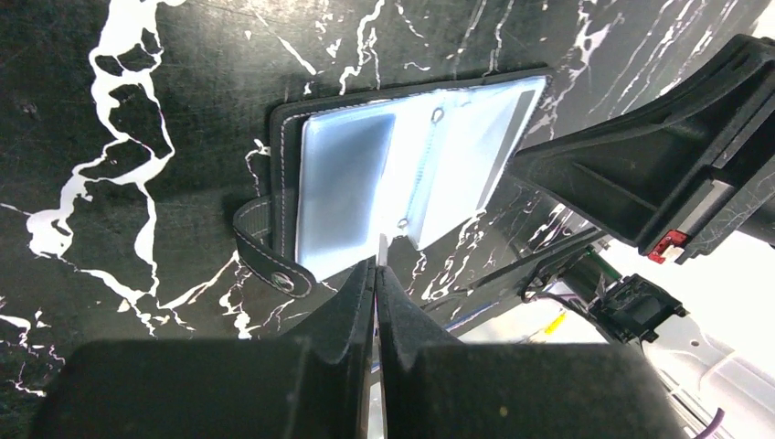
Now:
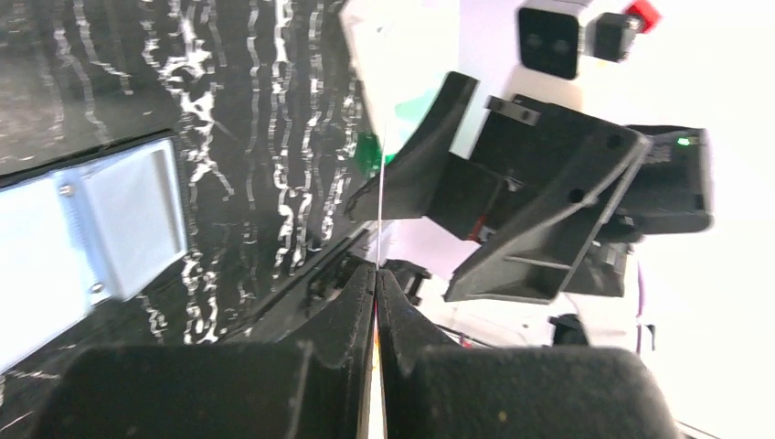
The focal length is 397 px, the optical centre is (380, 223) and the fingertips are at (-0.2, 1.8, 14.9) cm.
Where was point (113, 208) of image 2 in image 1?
[459, 148]
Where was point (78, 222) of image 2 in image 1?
[427, 153]
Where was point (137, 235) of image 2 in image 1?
[460, 181]
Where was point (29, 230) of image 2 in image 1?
[392, 151]
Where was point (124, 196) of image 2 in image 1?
[475, 136]
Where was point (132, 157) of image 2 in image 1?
[506, 94]
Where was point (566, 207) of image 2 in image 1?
out of view
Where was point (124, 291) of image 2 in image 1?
[421, 233]
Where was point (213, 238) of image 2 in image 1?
[505, 199]
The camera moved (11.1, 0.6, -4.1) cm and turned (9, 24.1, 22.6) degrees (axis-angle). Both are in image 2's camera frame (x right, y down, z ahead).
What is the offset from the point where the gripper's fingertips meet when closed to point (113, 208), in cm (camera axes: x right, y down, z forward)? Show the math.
Match in image 1: (459, 148)
Lens distortion: small
Corrected for the turn = (459, 148) rotated by (-9, -24.1, -22.6) degrees = (271, 218)
Disparity in x = 271 − 113 = 158 px
Pixels from centre = 271 − 380 = -109 px
Depth = (focal length × move right − pixels from centre × move ahead) / disparity = (397 × 11.1 − (-109) × (-4.1)) / 158 = (4406.7 − 446.9) / 158 = 3959.8 / 158 = 25.1 cm
Right of the camera ≈ -17.1 cm
Down from the camera ≈ -0.9 cm
From the fingertips = (right, down, depth) − fingertips = (-17.1, -0.9, 25.1) − (-0.2, 1.8, 14.9) = (-16.9, -2.7, 10.2) cm
If I closed now, would that point be between the fingertips? no
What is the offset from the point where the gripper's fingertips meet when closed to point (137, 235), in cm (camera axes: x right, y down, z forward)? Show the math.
Match in image 1: (460, 181)
Lens distortion: small
Corrected for the turn = (460, 181) rotated by (-9, -24.1, -22.6) degrees = (284, 248)
Disparity in x = 284 − 137 = 147 px
Pixels from centre = 284 − 380 = -96 px
Depth = (focal length × move right − pixels from centre × move ahead) / disparity = (397 × 11.1 − (-96) × (-4.1)) / 147 = (4406.7 − 393.6) / 147 = 4013.1 / 147 = 27.3 cm
Right of the camera ≈ -16.9 cm
Down from the camera ≈ 0.9 cm
From the fingertips = (right, down, depth) − fingertips = (-16.9, 0.9, 27.3) − (-0.2, 1.8, 14.9) = (-16.7, -0.9, 12.4) cm
If I closed now, would that point be between the fingertips? no
